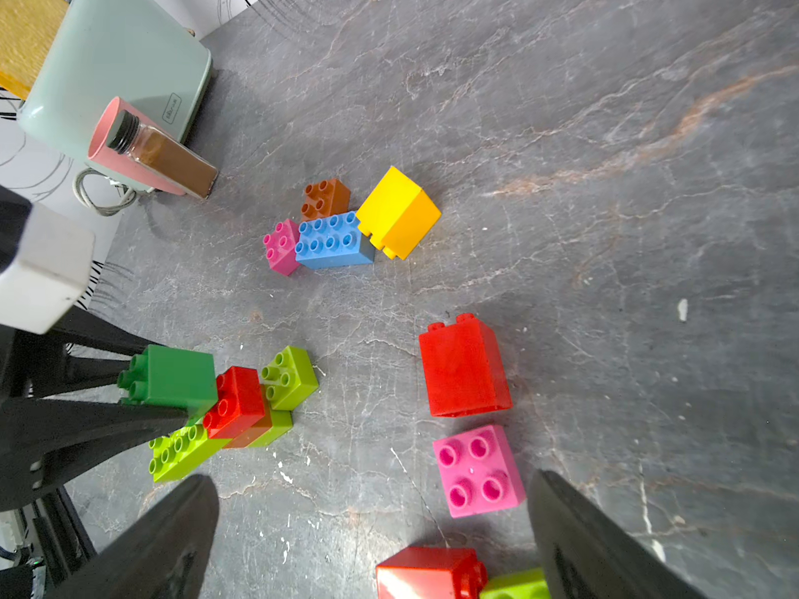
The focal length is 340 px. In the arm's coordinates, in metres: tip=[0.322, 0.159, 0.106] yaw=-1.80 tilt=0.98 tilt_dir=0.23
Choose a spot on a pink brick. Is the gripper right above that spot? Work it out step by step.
Pink brick: pixel (479, 468)
Spot straight below the gripper: (467, 471)
Gap right in the picture ≈ 0.005 m
Gap up in the picture ≈ 0.001 m
Picture right, in the arm's axes = (cos(yaw), sin(yaw)) = (cos(-1.80), sin(-1.80)) = (-0.227, -0.974)
Picture up, in the arm's axes = (-sin(yaw), cos(yaw)) = (0.974, -0.227)
Move = gap right × picture right + gap up × picture up = 0.005 × (-0.227, -0.974) + 0.001 × (0.974, -0.227) = (0.000, -0.005) m
New position = tip + move = (0.322, 0.159) + (0.000, -0.005) = (0.322, 0.154) m
Length of the move = √(0.000² + (-0.005)²) = 0.005 m
Lined up (within 0.02 m)? 0.005 < 0.02, so yes
